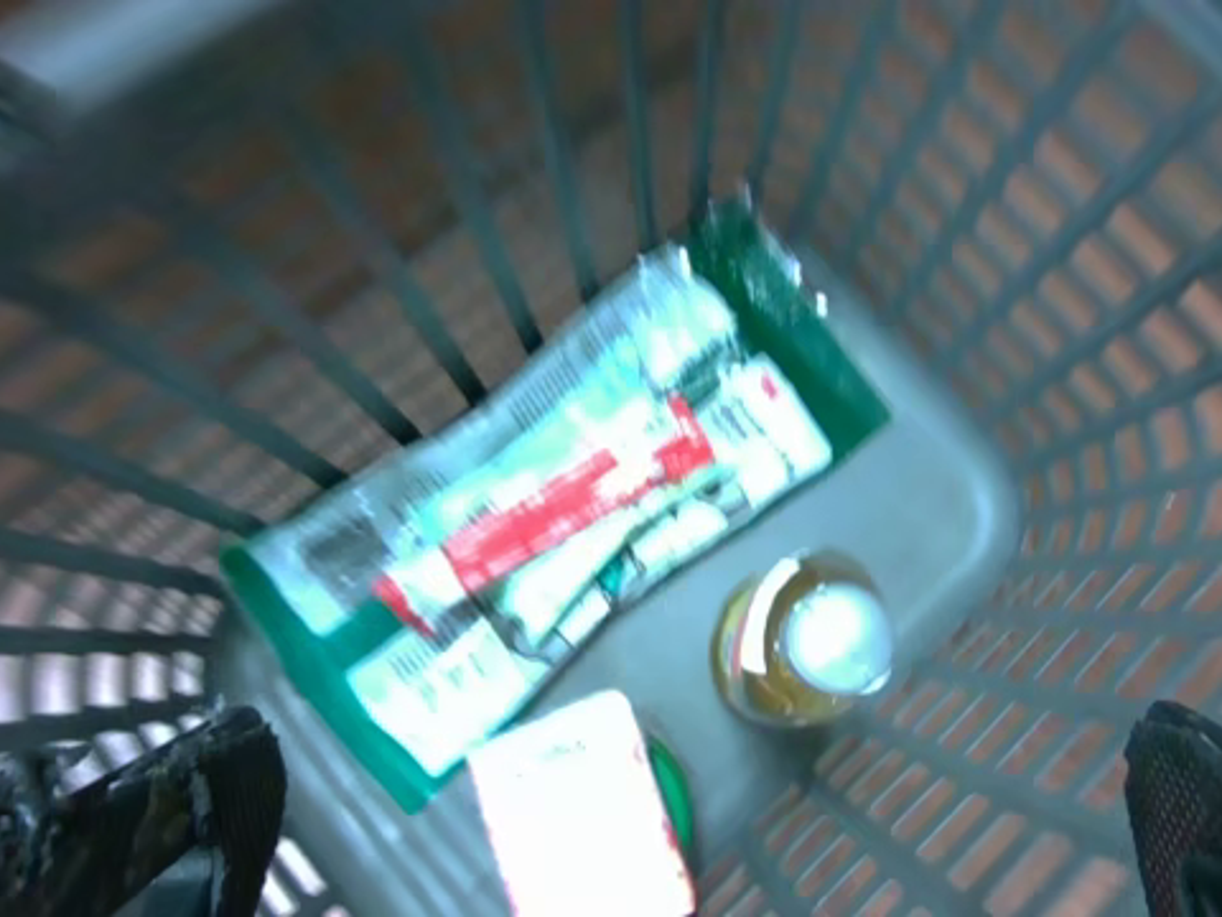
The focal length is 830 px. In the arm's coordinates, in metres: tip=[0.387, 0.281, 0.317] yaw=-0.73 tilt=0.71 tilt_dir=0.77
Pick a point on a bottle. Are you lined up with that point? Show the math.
Bottle: pixel (800, 635)
Going straight down, the gripper lands at: (667, 695)
Gap right in the picture ≈ 0.034 m
Gap up in the picture ≈ 0.020 m
Picture right, in the arm's axes = (cos(yaw), sin(yaw)) = (cos(-0.73), sin(-0.73)) = (0.745, -0.667)
Picture up, in the arm's axes = (-sin(yaw), cos(yaw)) = (0.667, 0.745)
Move = gap right * picture right + gap up * picture up = 0.034 * (0.745, -0.667) + 0.020 * (0.667, 0.745) = (0.039, -0.008) m
New position = tip + move = (0.387, 0.281) + (0.039, -0.008) = (0.426, 0.273) m
Length of the move = sqrt(0.039^2 + (-0.008)^2) = 0.040 m
Lined up (within 0.02 m)? 0.040 >= 0.02, so no
